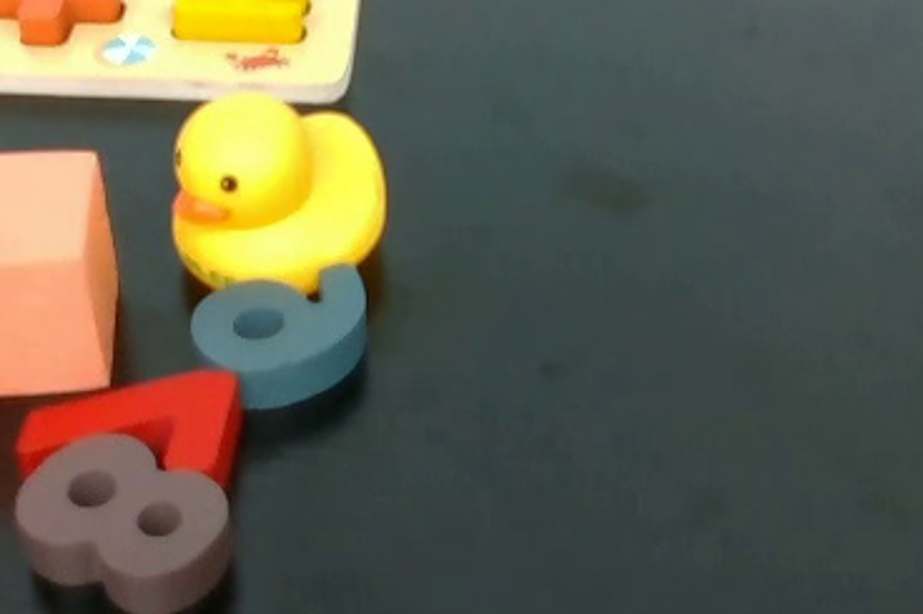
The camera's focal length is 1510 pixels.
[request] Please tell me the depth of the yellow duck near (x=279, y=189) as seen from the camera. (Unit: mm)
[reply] 297 millimeters or so.
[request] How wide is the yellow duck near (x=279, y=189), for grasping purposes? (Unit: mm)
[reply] About 43 millimeters across.
